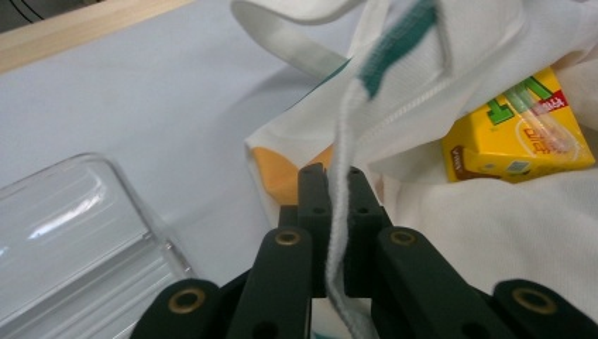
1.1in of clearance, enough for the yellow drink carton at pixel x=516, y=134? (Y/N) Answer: N.
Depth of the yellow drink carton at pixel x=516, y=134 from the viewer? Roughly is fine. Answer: 17cm.
